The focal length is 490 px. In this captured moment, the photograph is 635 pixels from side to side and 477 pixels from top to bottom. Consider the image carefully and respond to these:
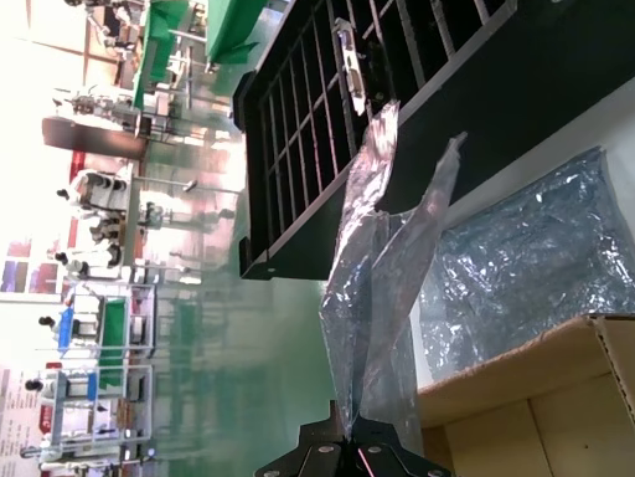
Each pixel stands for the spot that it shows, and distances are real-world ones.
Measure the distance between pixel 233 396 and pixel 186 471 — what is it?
4.867 ft

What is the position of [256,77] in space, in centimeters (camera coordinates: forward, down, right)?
(77.2, -25.5, -9.7)

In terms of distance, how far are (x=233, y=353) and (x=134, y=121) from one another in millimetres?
4434

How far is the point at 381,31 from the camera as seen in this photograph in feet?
1.63

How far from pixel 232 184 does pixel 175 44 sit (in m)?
2.17

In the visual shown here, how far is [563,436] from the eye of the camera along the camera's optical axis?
409mm

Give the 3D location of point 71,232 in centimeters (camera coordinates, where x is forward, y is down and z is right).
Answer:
(745.5, -8.7, -375.7)

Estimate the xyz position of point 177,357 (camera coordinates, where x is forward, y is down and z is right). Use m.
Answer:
(5.532, 1.340, -1.578)

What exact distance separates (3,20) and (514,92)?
8646 millimetres

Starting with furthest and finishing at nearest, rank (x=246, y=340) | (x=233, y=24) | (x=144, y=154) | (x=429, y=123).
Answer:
(x=144, y=154) → (x=246, y=340) → (x=233, y=24) → (x=429, y=123)

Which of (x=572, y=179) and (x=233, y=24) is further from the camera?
(x=233, y=24)

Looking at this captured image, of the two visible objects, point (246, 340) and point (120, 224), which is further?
point (120, 224)

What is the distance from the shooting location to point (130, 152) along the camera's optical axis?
7771 mm

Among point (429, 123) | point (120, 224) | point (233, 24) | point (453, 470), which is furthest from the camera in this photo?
point (120, 224)

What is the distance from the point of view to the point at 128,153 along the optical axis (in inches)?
306.62

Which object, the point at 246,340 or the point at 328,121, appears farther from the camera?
the point at 246,340

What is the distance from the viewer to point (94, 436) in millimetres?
5918

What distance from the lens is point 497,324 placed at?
1.540 feet

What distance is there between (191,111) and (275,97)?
5.67 m

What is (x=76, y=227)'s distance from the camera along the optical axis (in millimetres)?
7494

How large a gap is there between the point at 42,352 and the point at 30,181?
2562 mm

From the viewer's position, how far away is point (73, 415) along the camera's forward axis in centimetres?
602.6

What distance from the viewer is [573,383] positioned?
0.40 m
